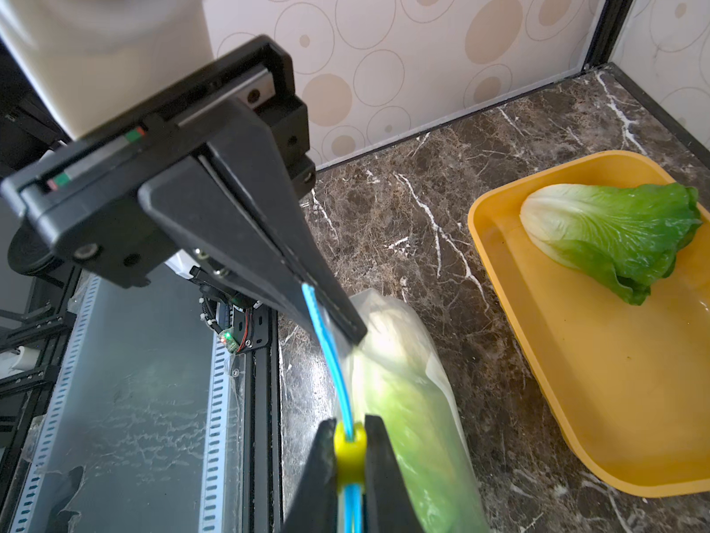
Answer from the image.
Is the yellow tray at (664,415) found on the right side of the jaws from the camera's view? Yes or no? yes
fingertips to the yellow tray at (664,415), forward component along the gripper's pointing direction only? Give it in cm. Roughly is fine. 17
How big is the gap between the gripper tips and the yellow slider at (350,455)? Give it in cm. Roughly is fine. 2
